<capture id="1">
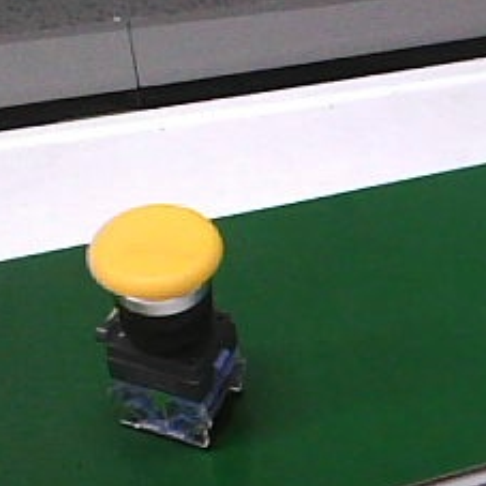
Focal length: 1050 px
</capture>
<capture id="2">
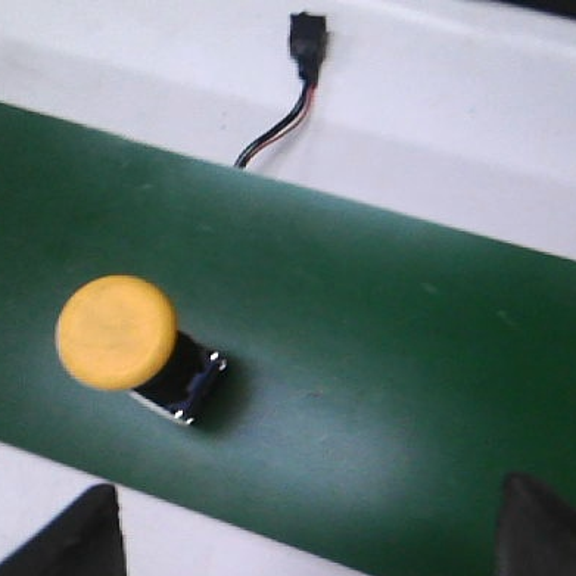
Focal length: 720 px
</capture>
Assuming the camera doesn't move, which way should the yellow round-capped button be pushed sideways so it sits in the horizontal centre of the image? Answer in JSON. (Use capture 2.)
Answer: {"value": "right"}
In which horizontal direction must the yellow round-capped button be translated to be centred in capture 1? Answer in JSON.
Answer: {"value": "right"}
